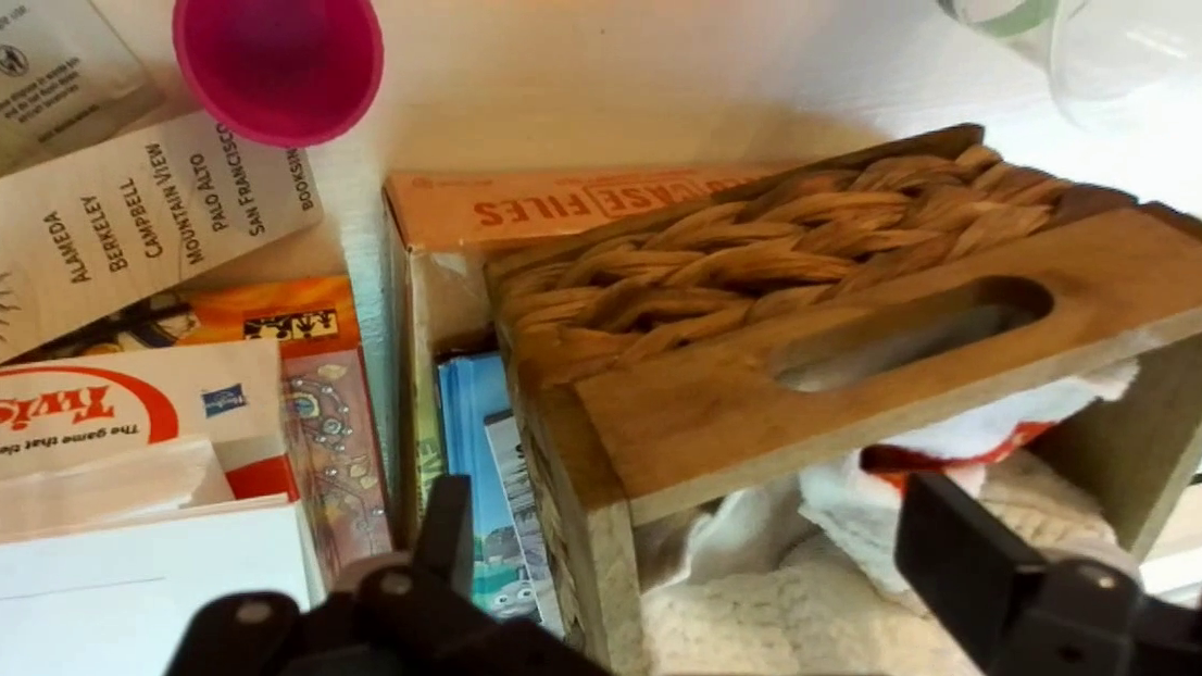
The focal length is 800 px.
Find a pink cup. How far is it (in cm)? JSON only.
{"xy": [276, 66], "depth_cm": 26.2}
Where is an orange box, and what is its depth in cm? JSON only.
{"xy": [578, 202], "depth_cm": 29.0}
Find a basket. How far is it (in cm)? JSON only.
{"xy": [710, 425], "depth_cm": 18.7}
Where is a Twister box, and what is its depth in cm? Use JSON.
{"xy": [59, 409], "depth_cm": 23.4}
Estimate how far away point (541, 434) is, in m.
0.209
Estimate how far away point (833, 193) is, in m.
0.252
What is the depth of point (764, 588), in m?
0.280
